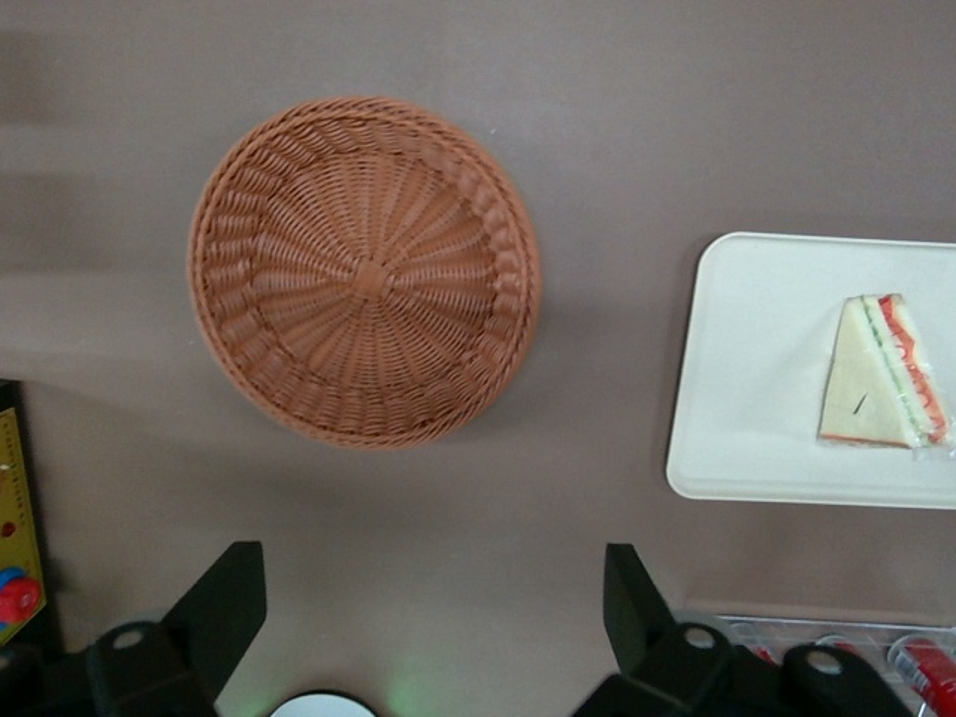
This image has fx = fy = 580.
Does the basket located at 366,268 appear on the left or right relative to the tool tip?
left

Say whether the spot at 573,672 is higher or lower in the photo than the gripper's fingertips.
lower

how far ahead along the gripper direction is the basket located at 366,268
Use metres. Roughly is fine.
around 0.37 m

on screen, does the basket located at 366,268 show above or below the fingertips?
above

